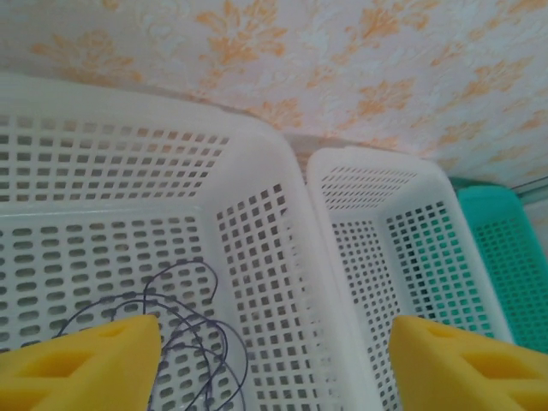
<question>What distance separates the point at (372, 23) from the camera? Reply in plain English.</question>
<answer>Relative to the camera, the point at (372, 23) sits at a depth of 20.8 cm.</answer>
<question>Quick one: depth of the point at (341, 49)? Reply in plain English.</question>
<answer>The point at (341, 49) lies at roughly 22.5 cm from the camera.</answer>
<question>Which is further into the scene, the point at (47, 91) or the point at (170, 278)? Reply in plain English.</question>
<answer>Between the point at (170, 278) and the point at (47, 91), the one that lies farther from the camera is the point at (170, 278).</answer>
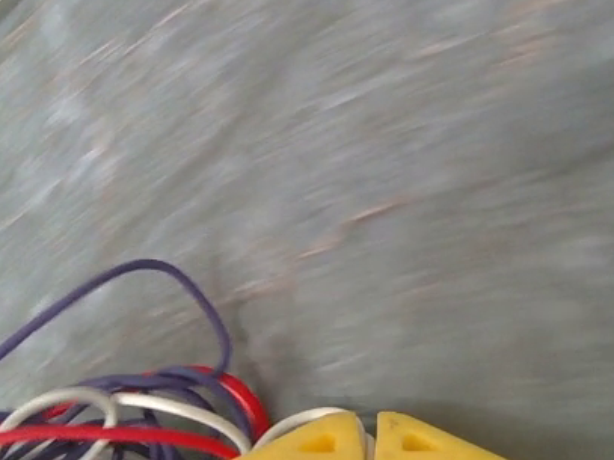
<question>What distance separates the point at (525, 269) from the camera? Reply in plain English.</question>
<answer>Relative to the camera, the point at (525, 269) sits at a depth of 8.5 cm.</answer>
<question>Quick one: depth of the point at (32, 80)? Reply in plain English.</question>
<answer>The point at (32, 80) lies at roughly 18.0 cm from the camera.</answer>
<question>Which is further into the scene, the point at (125, 309) or the point at (569, 314)? Reply in plain English.</question>
<answer>Between the point at (569, 314) and the point at (125, 309), the one that lies farther from the camera is the point at (125, 309).</answer>
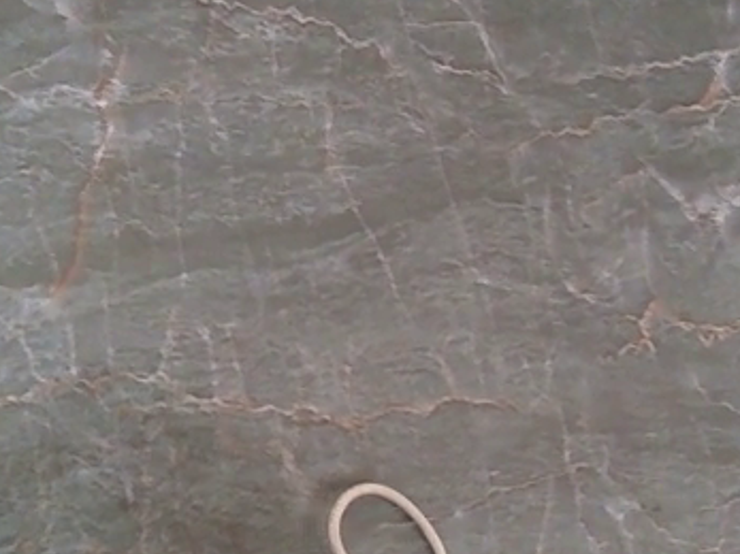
<question>What distance separates the point at (239, 290) from the camera? Reply in plain English.</question>
<answer>Relative to the camera, the point at (239, 290) sits at a depth of 14.4 cm.</answer>
<question>Quick one: depth of the point at (184, 386)? Reply in plain English.</question>
<answer>The point at (184, 386) lies at roughly 13.9 cm from the camera.</answer>
<question>Which is further into the scene, the point at (700, 52) or the point at (210, 320)? Reply in plain English.</question>
<answer>Between the point at (210, 320) and the point at (700, 52), the one that lies farther from the camera is the point at (700, 52).</answer>
